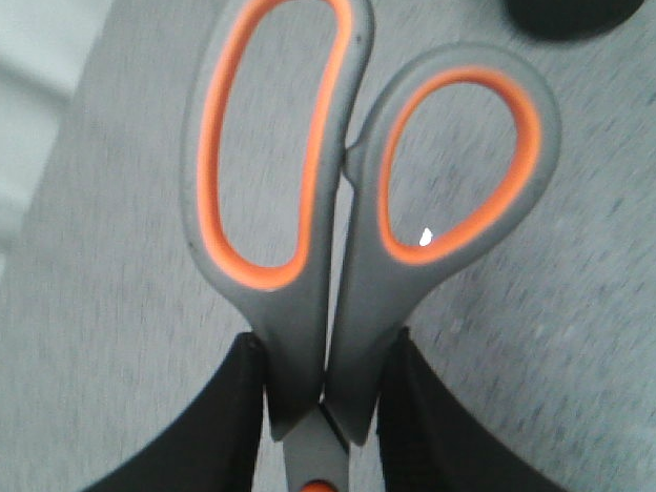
Input: What's the camera's distance to point [65, 377] in cm?
Output: around 40.8 cm
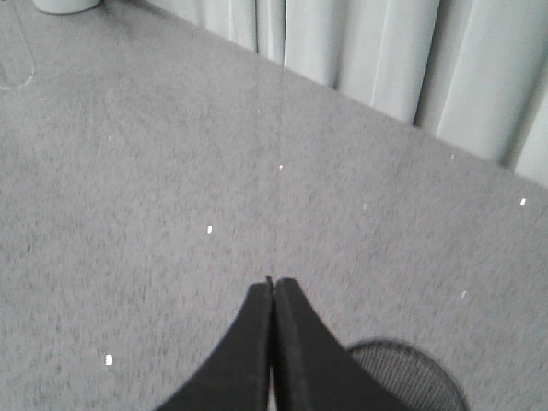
Input: What's the camera's distance to point [396, 219] in cm?
Output: around 52.7 cm
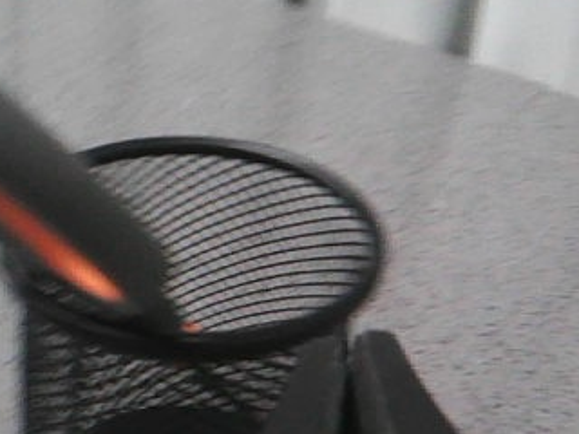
Input: What's the camera's distance to point [107, 266] in cm?
Output: around 15.2 cm
